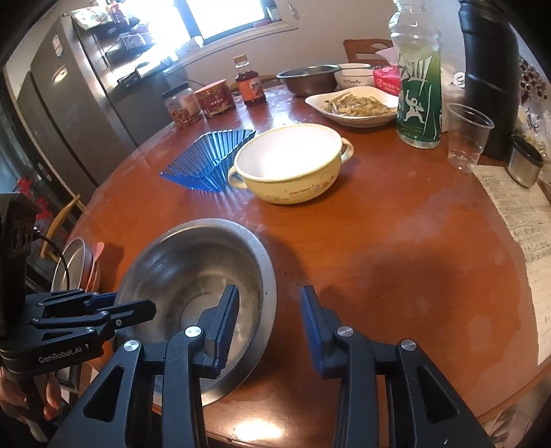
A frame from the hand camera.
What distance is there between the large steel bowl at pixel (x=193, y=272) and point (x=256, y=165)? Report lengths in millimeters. approximately 132 mm
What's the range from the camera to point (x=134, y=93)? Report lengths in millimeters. approximately 793 mm
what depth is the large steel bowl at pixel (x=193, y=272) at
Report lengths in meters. approximately 0.181 m
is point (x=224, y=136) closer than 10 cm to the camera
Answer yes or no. no
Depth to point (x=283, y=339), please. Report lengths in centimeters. approximately 13.8 cm
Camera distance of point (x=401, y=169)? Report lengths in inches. approximately 8.2 in
